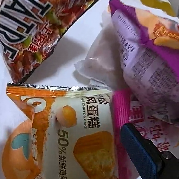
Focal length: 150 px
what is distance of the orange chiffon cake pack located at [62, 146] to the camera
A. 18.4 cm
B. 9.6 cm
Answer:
B.
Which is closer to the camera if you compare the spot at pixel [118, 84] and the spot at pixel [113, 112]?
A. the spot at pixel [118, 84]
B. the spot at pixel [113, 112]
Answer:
B.
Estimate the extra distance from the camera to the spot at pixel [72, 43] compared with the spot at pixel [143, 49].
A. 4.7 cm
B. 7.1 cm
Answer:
B.
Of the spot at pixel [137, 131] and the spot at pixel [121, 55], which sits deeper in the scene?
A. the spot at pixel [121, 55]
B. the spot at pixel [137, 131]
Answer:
A.
